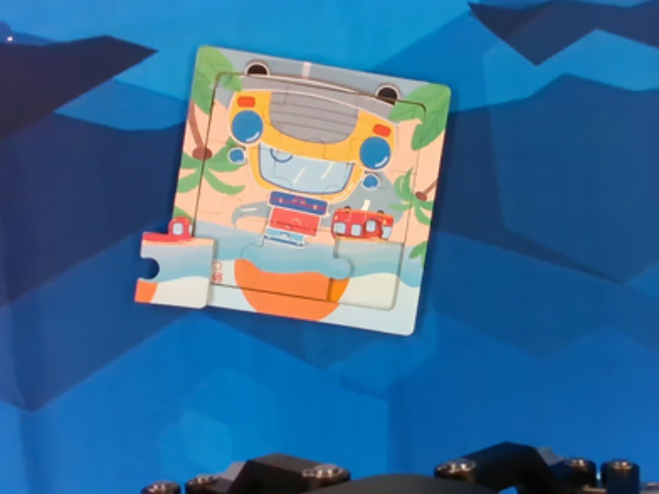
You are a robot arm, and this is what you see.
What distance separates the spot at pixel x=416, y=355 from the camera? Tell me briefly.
444 mm from the camera.
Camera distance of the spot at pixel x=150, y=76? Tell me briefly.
The camera is 454 mm from the spot at pixel x=150, y=76.
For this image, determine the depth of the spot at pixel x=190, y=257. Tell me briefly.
The camera is 451 mm from the spot at pixel x=190, y=257.
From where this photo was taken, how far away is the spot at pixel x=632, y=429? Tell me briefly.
I'd say 435 mm.
